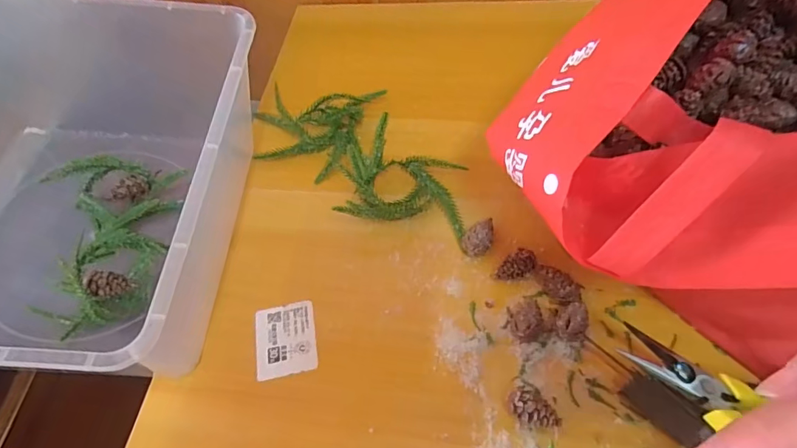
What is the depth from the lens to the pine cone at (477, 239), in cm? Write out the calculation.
Opposite edges: (478, 221), (478, 257)
True size across the line of sight ≈ 3.0 cm
Apparent size = 257 − 221 = 36 px
Focal length ≈ 460 px
Distance from the camera = focal length × true size ÷ apparent size = 460 × 3.0 ÷ 36 = 38.3 cm
